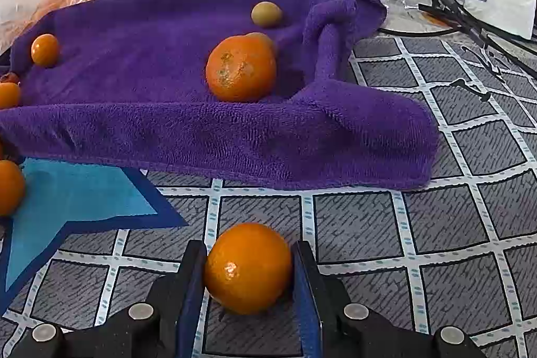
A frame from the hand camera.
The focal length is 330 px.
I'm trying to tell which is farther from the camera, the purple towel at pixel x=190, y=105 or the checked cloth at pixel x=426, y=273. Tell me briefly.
The purple towel is the more distant one.

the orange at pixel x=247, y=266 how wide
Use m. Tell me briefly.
I'd put it at 0.029 m.

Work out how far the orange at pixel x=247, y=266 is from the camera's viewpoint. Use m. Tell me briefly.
Looks like 0.102 m.

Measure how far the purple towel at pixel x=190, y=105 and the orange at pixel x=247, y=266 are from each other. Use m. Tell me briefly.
About 0.075 m apart.

